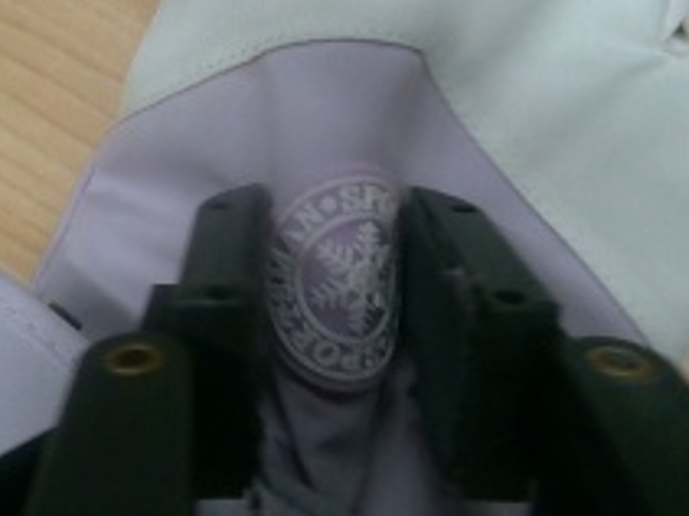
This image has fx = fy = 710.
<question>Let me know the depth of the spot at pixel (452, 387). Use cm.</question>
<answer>8.1cm.</answer>
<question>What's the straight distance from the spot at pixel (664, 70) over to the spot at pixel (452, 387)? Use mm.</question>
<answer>108mm.</answer>
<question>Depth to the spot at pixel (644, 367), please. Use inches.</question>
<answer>2.9in.</answer>
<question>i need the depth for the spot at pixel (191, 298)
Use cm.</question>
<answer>7.5cm.</answer>
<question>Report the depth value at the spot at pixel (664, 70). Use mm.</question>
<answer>156mm.</answer>
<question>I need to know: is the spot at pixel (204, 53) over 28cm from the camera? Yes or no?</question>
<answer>No.</answer>
